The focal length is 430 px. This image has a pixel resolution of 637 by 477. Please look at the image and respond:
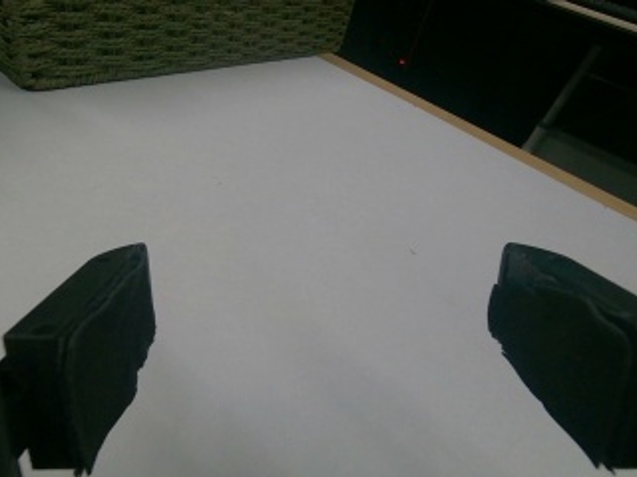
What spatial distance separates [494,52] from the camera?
5.349 feet

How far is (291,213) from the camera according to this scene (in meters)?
0.259

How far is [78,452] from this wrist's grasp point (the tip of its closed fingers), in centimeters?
6.7

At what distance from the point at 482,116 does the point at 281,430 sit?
1.761m

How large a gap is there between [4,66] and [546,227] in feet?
1.332

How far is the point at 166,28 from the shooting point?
1.088 feet

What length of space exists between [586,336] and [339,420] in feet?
0.371

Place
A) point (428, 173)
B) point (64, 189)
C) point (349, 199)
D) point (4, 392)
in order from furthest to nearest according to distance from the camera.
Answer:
point (428, 173), point (349, 199), point (64, 189), point (4, 392)

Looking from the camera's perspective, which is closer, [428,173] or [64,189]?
[64,189]

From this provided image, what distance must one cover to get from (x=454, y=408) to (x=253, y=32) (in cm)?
36.7

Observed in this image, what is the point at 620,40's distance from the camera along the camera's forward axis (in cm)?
91.7

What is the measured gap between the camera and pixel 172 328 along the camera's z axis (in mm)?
173

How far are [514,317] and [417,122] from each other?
375 millimetres

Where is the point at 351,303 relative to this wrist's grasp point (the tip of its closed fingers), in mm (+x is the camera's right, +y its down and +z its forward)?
(16, 25, 103)

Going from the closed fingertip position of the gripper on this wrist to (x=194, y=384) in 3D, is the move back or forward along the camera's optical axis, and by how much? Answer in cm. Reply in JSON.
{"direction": "forward", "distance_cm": 4.5}

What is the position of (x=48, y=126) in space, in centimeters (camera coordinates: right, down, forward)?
(-16.7, -7.0, 25.4)

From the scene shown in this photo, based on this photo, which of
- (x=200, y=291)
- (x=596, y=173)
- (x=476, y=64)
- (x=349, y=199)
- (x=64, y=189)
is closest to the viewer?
(x=200, y=291)

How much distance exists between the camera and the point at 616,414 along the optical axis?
68 mm

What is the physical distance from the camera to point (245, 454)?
0.145 metres

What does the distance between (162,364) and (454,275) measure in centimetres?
17.2

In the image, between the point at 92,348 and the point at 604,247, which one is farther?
the point at 604,247

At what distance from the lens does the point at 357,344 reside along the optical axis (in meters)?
0.197

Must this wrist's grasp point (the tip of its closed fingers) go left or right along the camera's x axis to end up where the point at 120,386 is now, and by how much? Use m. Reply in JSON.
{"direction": "left", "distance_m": 0.035}

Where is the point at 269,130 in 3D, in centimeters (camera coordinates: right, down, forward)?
(-3.8, -8.4, 33.3)

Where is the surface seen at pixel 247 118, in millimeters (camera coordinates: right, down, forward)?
(-56, -95, 338)

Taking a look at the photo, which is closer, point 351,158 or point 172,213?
point 172,213

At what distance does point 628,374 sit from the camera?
0.219ft
